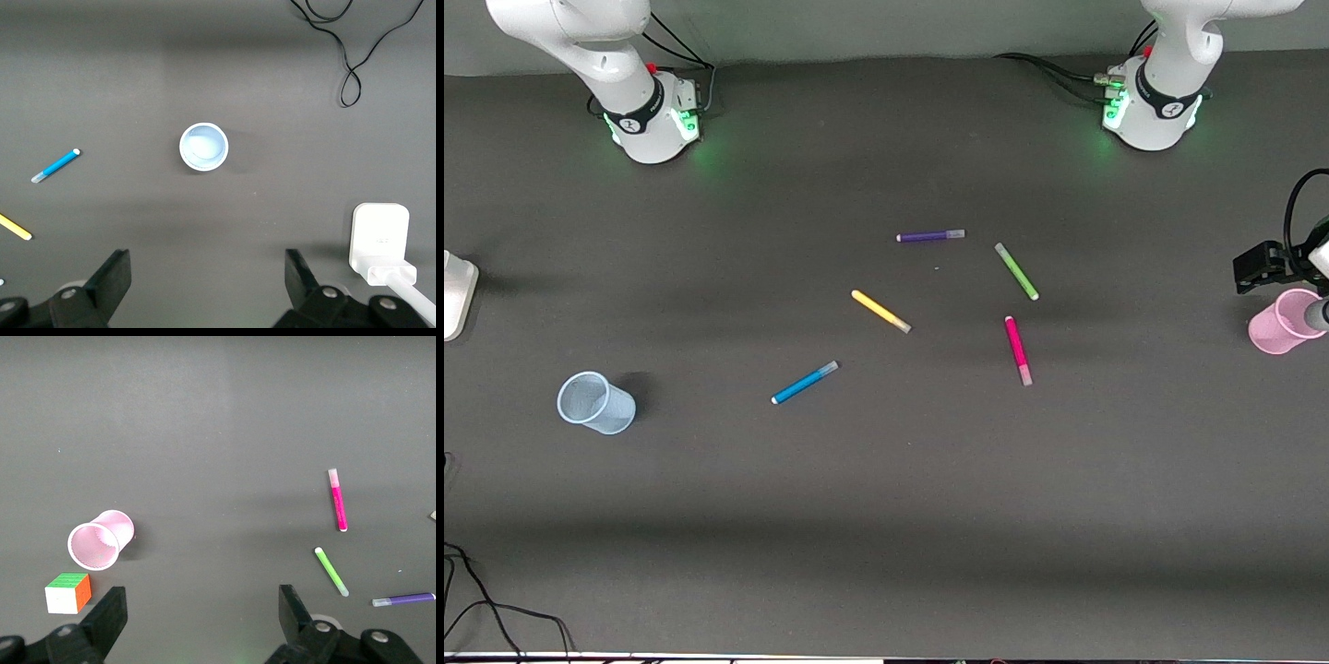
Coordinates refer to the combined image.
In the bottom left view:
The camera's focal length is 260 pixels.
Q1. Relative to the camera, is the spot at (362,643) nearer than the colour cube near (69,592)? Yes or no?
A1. yes

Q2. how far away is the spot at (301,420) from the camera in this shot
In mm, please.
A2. 496 millimeters

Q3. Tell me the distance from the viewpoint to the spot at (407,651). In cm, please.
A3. 9.0 centimeters

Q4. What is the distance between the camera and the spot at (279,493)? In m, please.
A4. 0.531 meters

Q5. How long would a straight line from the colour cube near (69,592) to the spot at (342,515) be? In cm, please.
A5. 57.4 centimeters

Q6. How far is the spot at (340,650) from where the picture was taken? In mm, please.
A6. 99 millimeters

